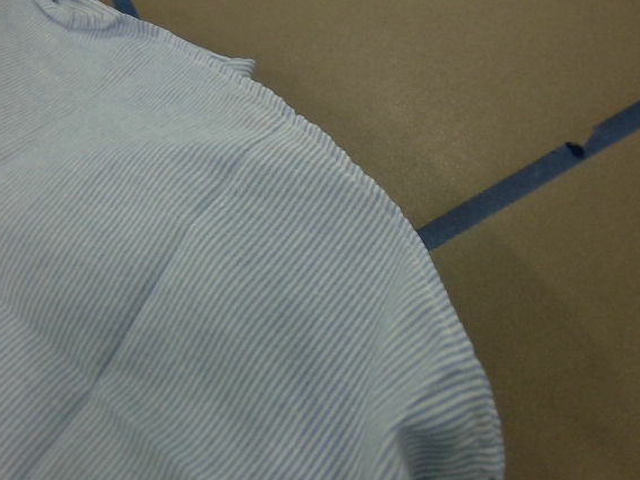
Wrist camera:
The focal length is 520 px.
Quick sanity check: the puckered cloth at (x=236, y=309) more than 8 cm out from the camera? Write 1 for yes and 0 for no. 1
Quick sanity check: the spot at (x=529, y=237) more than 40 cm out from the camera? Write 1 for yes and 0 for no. 0
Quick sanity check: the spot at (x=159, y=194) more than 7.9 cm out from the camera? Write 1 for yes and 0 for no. 1
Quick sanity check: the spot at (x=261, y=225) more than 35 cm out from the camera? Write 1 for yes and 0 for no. 0
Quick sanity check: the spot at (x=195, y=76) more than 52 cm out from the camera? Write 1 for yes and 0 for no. 0
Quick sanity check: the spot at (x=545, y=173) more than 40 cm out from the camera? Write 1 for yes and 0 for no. 0
